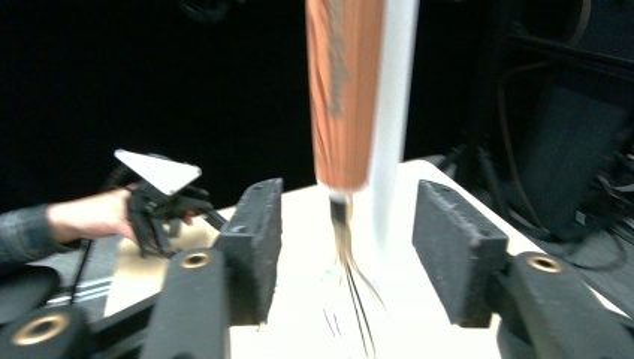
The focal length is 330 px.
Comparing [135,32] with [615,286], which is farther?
[615,286]

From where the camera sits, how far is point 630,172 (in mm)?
1276

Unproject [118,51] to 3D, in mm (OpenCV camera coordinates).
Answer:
(-547, -354, 893)

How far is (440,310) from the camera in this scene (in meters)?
0.401

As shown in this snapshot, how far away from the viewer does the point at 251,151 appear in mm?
1192

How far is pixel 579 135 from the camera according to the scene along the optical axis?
1119mm

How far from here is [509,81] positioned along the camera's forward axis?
1256 mm

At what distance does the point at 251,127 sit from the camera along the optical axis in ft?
3.744

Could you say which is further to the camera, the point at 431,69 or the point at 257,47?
the point at 431,69

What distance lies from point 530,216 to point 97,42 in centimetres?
166.2

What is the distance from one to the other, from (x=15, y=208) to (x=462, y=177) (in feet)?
5.607

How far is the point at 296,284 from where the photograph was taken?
1.445ft

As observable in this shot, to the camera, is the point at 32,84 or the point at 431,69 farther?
the point at 431,69

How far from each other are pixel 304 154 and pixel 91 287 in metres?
0.914

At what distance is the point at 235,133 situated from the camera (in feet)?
3.727

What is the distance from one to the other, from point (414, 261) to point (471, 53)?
3.743ft

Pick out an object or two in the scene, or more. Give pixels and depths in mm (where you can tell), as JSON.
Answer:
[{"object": "handle", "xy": [344, 90]}, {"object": "pole", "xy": [392, 112], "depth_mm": 140}]

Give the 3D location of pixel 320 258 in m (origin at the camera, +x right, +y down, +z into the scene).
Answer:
(0.006, 0.115, 0.476)
